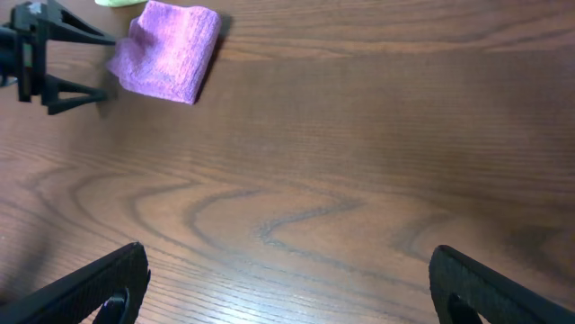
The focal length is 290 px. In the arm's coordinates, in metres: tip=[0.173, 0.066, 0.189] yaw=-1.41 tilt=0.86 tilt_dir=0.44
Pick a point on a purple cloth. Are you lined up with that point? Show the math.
Purple cloth: pixel (158, 63)
Going straight down, the gripper lands at: (350, 276)
Error right in the image ≈ -0.248 m
Error up in the image ≈ 0.286 m
Image right, in the arm's axes = (cos(yaw), sin(yaw)) = (cos(-1.41), sin(-1.41)) = (0.160, -0.987)
Image up, in the arm's axes = (-sin(yaw), cos(yaw)) = (0.987, 0.160)
Move = error right × image right + error up × image up = -0.248 × (0.160, -0.987) + 0.286 × (0.987, 0.160) = (0.243, 0.291) m
New position = tip + move = (0.173, 0.066) + (0.243, 0.291) = (0.416, 0.357) m
Distance to move = √(0.243² + 0.291²) = 0.379 m
Lined up (within 0.02 m)? 0.379 ≥ 0.02, so no
